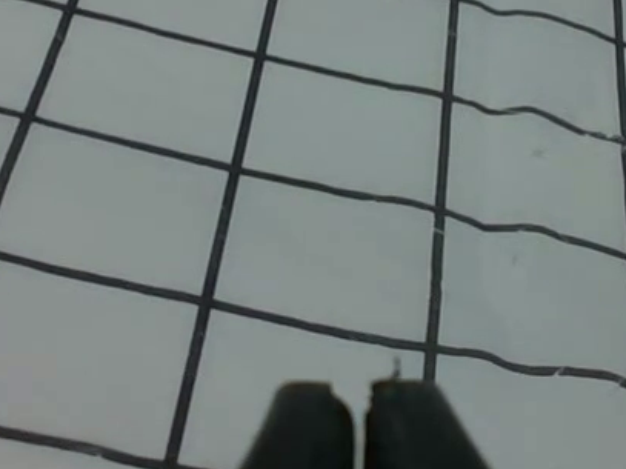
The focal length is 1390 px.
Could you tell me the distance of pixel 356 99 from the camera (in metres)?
0.407

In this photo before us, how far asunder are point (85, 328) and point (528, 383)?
11.2 cm

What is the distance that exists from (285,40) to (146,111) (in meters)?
0.053

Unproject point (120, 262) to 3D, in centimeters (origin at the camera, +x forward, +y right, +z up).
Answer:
(35.5, -4.9, -0.7)

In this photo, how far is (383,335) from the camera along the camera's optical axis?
0.356 meters

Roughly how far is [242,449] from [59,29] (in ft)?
0.472

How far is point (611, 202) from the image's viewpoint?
400 mm

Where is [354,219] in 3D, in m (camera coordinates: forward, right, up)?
(0.378, 0.011, 0.004)

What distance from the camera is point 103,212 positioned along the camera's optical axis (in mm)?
364

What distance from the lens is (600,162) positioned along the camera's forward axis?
16.09 inches

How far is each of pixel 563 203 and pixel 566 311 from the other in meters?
0.039

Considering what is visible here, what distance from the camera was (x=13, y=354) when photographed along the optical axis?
0.333m

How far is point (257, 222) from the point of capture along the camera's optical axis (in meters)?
0.371

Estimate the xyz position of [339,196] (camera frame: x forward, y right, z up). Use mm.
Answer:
(383, 7, 11)

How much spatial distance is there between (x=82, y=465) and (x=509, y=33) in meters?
0.200

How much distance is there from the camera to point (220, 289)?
0.356m

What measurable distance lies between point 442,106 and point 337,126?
0.116 feet

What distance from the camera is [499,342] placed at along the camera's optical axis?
1.183ft
